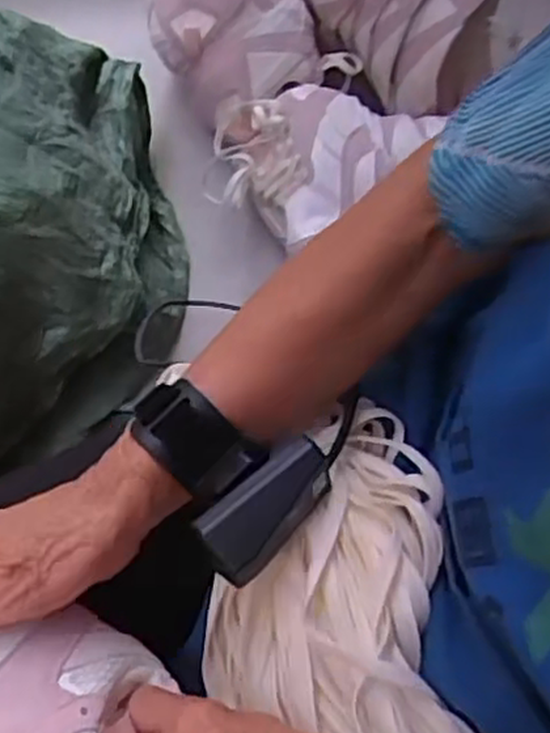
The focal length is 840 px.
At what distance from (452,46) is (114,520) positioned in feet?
2.219

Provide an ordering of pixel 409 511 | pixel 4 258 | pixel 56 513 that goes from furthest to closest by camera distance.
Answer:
pixel 4 258 → pixel 409 511 → pixel 56 513

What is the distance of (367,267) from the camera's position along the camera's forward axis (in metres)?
0.384

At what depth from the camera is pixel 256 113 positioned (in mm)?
822

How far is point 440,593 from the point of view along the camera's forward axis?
1.298ft

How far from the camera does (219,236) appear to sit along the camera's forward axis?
3.255 ft

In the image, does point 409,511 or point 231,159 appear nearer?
point 409,511

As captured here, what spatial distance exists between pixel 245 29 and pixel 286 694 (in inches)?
26.10

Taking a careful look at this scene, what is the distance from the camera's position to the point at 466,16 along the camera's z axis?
84.0 centimetres

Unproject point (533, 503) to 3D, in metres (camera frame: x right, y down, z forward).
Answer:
(0.099, 0.053, 0.335)

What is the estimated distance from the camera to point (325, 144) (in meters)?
0.817

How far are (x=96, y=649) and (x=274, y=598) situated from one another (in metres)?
0.087

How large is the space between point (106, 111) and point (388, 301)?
53.7 cm

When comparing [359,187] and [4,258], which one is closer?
[4,258]

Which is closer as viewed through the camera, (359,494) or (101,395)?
(359,494)

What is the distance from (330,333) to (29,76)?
1.574 ft

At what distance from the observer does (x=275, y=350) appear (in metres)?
0.381

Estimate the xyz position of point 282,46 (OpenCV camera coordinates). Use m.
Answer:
(0.006, -0.325, 0.852)

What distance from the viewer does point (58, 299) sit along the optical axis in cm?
70.0

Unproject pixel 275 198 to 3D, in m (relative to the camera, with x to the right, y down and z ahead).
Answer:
(0.000, -0.167, 0.835)

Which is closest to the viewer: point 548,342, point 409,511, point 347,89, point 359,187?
point 548,342

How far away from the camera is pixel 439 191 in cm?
37.9

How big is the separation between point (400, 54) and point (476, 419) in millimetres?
611
